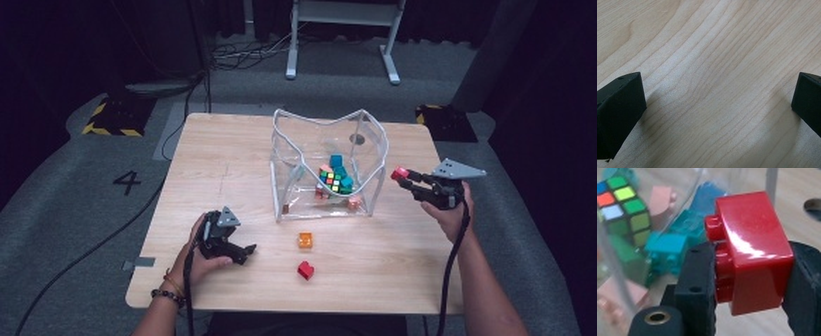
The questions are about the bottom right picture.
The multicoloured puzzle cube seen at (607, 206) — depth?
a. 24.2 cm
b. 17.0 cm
a.

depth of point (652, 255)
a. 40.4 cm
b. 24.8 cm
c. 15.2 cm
b.

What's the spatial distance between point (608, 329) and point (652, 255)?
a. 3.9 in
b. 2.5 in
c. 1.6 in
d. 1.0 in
b.

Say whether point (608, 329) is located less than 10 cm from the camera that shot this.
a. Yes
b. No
b.

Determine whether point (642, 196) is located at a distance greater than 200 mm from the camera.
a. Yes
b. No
a.

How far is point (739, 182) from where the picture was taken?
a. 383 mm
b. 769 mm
a.

